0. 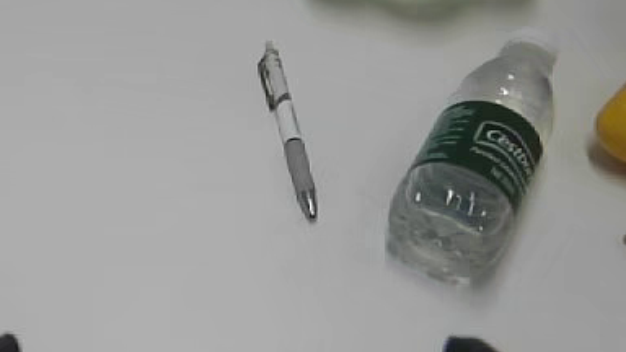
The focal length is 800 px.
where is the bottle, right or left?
right
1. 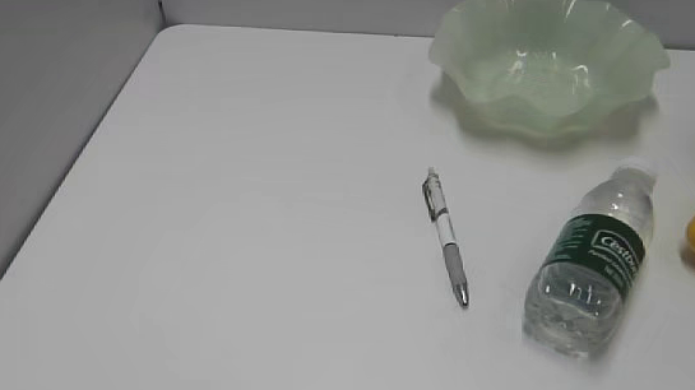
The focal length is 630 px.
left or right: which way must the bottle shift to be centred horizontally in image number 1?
left
